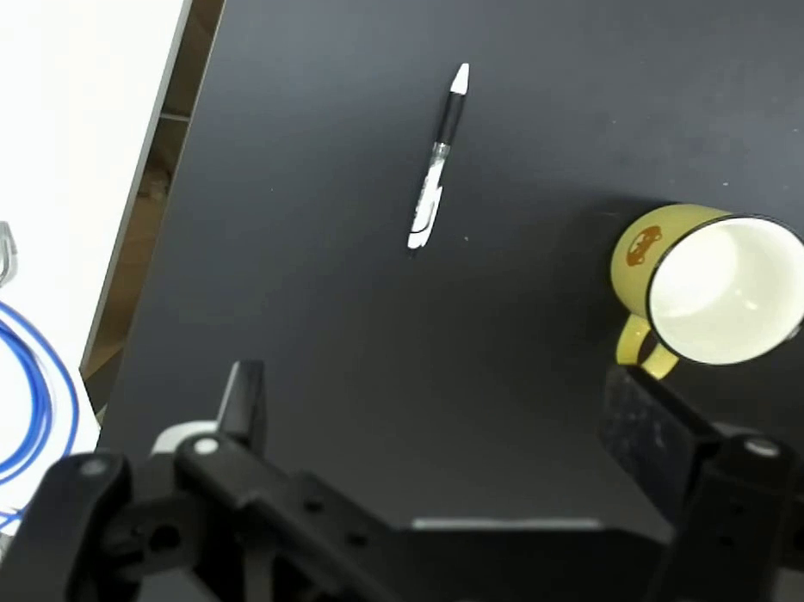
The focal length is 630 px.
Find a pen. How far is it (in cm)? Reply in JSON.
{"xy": [437, 160], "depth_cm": 44.3}
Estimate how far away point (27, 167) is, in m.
0.504
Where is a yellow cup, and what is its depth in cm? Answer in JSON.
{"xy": [708, 285], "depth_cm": 37.7}
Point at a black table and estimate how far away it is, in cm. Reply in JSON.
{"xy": [325, 257], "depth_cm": 48.2}
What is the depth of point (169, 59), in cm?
47.6
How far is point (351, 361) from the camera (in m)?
0.509
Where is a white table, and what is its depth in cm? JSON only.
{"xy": [67, 197], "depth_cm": 51.0}
